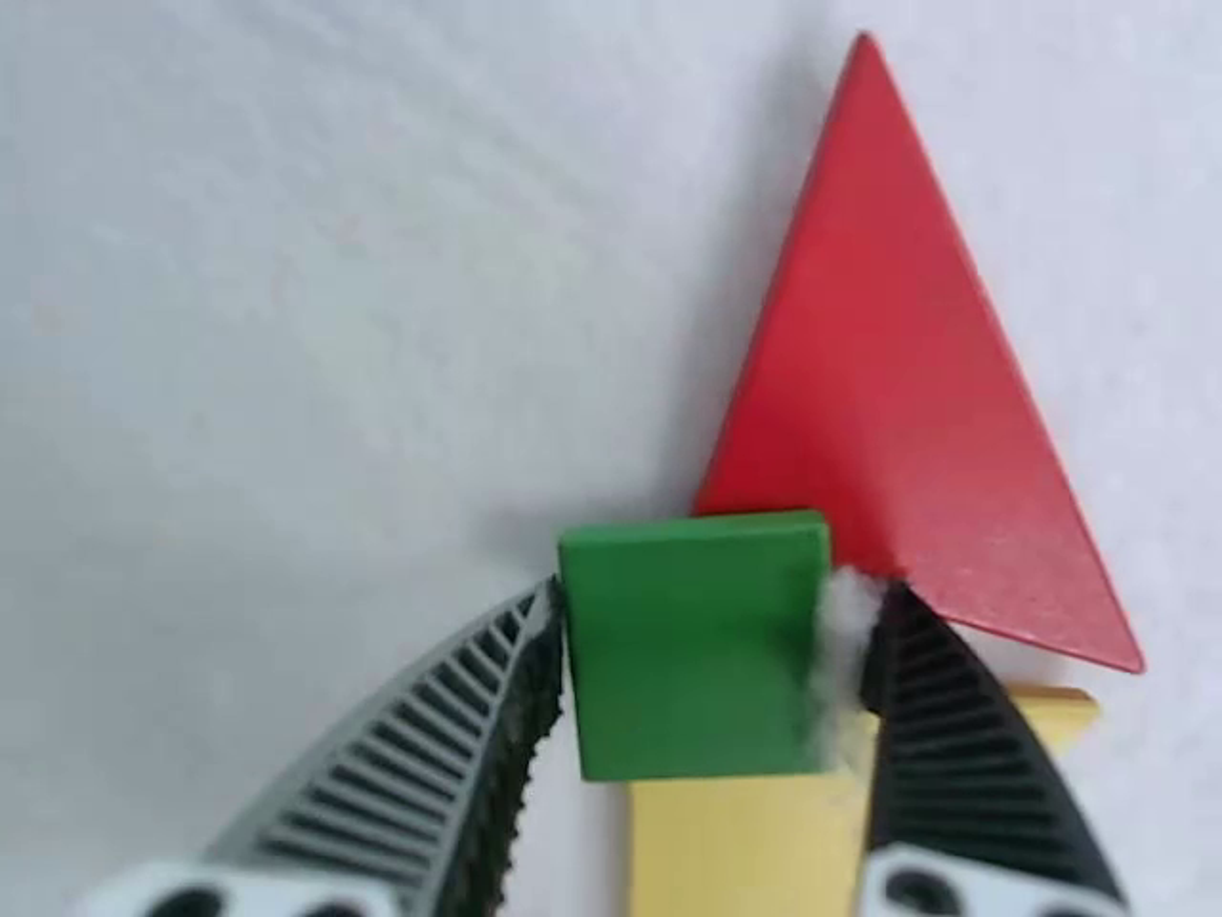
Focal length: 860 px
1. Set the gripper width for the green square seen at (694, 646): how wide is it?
3.5 centimeters
